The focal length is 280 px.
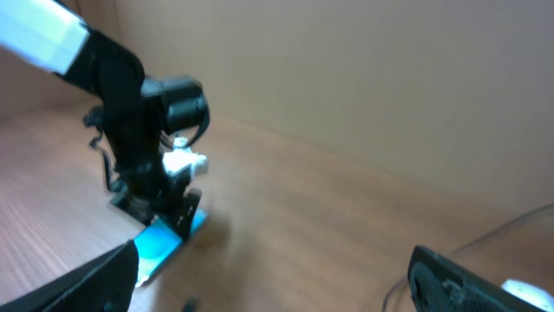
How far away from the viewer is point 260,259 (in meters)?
0.41

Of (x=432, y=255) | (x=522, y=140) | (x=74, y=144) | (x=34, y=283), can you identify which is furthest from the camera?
(x=74, y=144)

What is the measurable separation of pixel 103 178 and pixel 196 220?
23.3 cm

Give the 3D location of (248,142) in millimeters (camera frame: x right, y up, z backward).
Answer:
(-66, 31, -698)

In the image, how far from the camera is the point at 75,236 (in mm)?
426

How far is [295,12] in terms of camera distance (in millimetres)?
590

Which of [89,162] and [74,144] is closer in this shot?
[89,162]

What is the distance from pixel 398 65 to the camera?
0.53 metres

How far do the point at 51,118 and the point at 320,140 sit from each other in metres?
0.72

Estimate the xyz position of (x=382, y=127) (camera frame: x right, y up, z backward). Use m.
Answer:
(0.228, 0.058, -0.593)

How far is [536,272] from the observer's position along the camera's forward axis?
418 millimetres

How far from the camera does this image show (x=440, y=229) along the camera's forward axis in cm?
48.2

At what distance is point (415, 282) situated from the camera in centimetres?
9.1

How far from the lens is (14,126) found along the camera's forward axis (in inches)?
27.78

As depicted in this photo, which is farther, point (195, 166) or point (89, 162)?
point (89, 162)

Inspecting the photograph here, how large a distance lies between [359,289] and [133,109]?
36.2cm

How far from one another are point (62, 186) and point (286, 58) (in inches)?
20.65
